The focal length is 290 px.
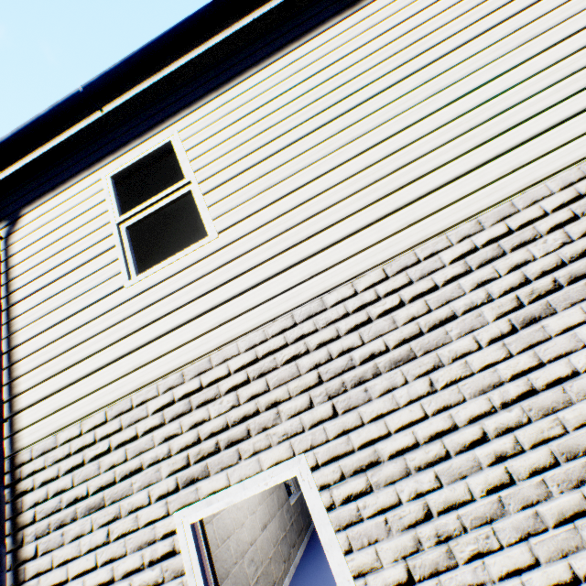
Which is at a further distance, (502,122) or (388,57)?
(388,57)

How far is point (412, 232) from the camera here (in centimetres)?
225

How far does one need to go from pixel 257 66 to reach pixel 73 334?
135 inches

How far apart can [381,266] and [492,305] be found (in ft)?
2.51

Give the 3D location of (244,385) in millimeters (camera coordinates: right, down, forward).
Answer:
(-365, 705, 2223)

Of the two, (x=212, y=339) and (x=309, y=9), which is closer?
(x=212, y=339)

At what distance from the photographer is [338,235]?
2.40 meters

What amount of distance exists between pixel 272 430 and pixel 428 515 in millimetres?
1057

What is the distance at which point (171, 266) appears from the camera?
275cm

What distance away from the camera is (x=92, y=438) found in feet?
7.95

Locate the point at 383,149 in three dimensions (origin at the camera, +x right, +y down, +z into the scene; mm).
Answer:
(782, -1242, 2539)

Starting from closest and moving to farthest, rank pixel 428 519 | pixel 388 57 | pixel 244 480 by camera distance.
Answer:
1. pixel 428 519
2. pixel 244 480
3. pixel 388 57

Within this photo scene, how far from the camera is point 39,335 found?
2.91 metres

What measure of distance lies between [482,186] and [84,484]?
3.86 m

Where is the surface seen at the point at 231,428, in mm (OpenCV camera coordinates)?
(-454, 992, 2152)

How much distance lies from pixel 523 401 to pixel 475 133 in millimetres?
2032

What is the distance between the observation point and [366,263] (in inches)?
89.3

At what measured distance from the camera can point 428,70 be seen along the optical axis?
2.67m

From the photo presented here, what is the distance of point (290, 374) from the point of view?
2.16 m

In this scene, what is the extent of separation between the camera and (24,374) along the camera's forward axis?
282cm

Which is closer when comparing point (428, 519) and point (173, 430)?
point (428, 519)

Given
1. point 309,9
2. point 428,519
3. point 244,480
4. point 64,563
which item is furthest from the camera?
point 309,9

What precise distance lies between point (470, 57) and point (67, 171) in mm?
4511
